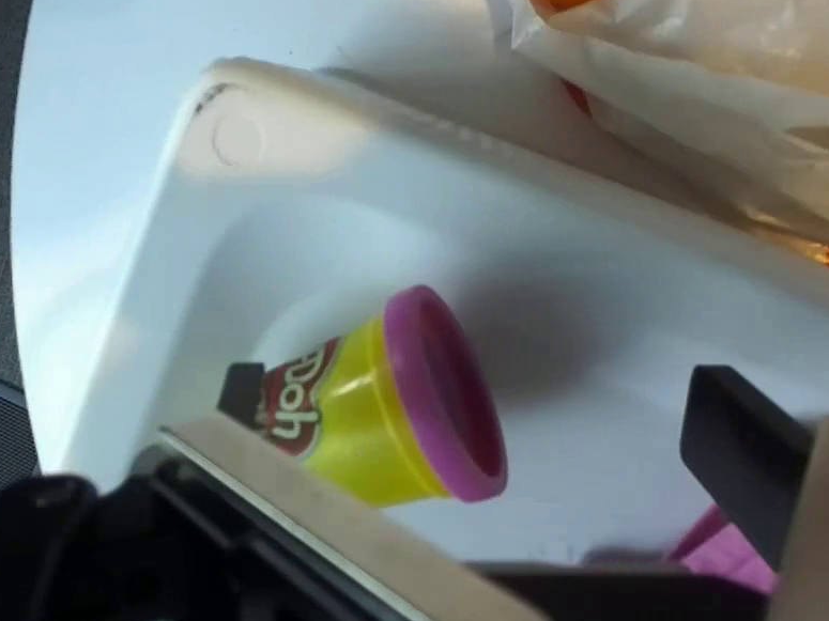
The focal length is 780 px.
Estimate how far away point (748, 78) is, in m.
0.235
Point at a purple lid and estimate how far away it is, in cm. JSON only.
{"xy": [436, 394], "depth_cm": 16.0}
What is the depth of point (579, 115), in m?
0.329
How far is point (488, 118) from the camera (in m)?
0.338
